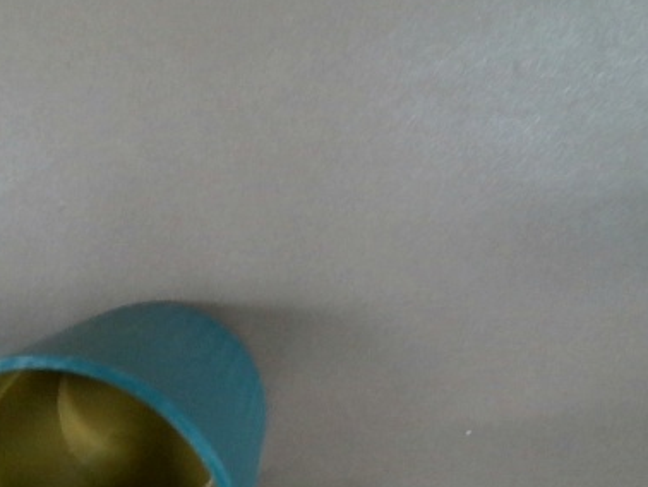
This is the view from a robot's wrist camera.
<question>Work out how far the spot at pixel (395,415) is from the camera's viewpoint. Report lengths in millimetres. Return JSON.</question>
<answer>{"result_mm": 221}</answer>
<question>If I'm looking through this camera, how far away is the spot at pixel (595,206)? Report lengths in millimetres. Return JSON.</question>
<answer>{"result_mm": 219}</answer>
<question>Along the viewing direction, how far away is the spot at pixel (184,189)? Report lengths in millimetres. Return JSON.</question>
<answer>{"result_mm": 218}</answer>
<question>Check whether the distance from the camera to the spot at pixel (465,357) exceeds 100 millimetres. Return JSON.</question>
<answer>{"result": true}</answer>
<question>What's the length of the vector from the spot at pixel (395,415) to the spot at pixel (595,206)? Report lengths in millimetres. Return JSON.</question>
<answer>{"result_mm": 93}</answer>
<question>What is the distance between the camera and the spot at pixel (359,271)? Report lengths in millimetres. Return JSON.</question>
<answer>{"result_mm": 219}</answer>
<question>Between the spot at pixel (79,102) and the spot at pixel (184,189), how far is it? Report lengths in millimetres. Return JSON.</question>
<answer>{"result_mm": 45}</answer>
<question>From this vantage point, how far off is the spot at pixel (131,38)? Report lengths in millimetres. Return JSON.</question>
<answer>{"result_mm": 216}</answer>
